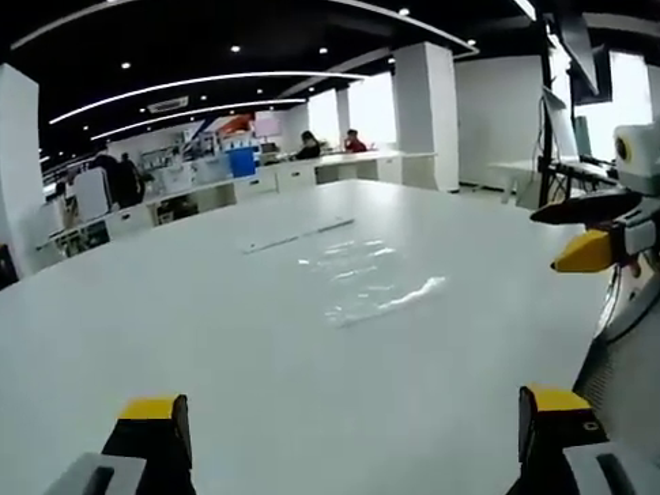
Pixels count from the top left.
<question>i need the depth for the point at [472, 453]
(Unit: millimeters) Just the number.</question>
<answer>146</answer>
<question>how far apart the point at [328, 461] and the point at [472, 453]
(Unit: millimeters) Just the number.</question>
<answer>105</answer>
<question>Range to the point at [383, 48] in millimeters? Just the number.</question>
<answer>4670</answer>
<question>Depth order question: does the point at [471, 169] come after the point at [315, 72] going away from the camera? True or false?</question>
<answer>False</answer>
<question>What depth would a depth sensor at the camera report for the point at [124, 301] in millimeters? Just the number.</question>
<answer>421</answer>
